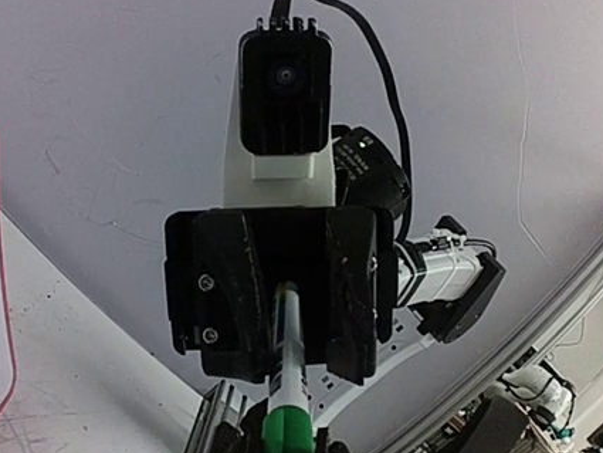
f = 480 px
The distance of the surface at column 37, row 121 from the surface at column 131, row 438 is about 50.2 centimetres.
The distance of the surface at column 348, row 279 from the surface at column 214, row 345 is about 6.4 centimetres.
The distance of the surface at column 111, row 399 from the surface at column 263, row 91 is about 54.0 centimetres.
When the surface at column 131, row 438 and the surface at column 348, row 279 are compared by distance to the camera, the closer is the surface at column 348, row 279.
